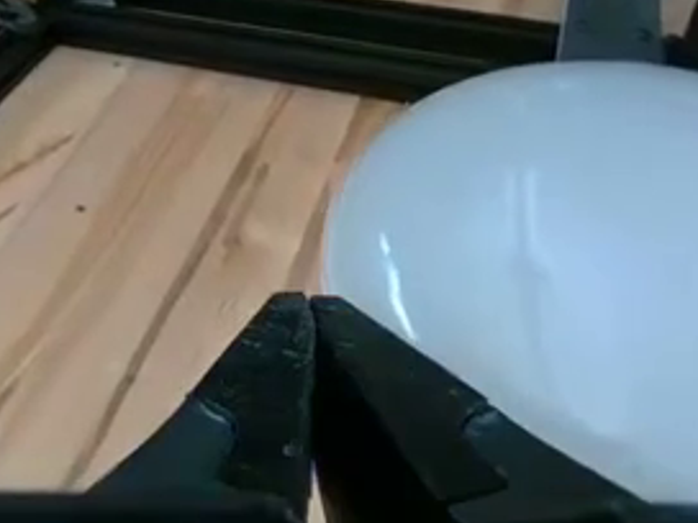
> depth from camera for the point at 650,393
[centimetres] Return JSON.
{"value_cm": 11.8}
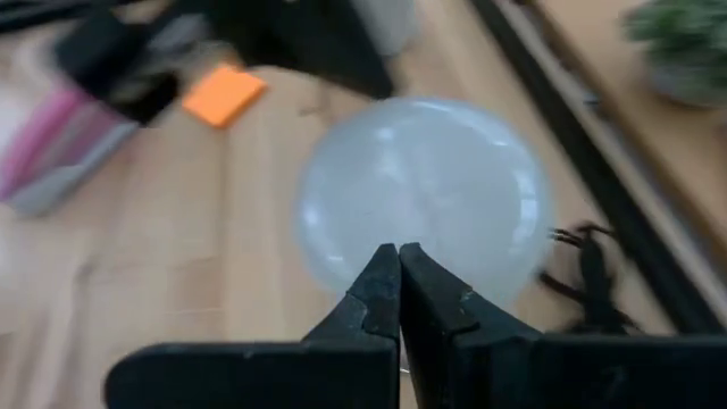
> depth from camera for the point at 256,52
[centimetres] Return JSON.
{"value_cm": 17.0}
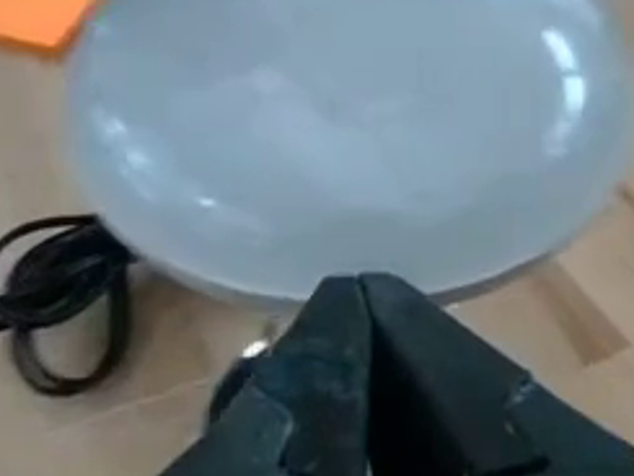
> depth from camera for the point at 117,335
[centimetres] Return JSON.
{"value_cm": 29.9}
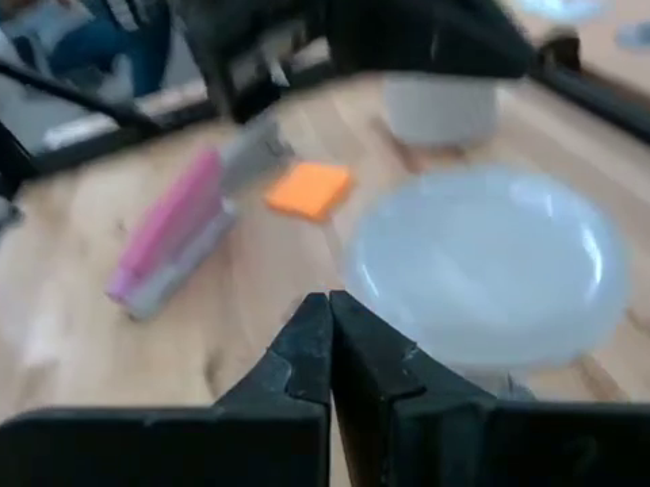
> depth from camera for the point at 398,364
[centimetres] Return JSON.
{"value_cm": 6.9}
